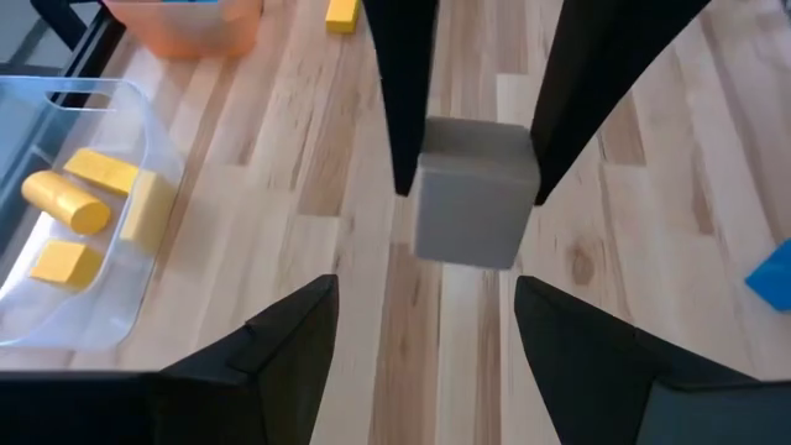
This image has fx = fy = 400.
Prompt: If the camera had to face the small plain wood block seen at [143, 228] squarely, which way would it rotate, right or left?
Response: left

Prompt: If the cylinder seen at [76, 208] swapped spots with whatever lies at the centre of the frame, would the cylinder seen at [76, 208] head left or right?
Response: right

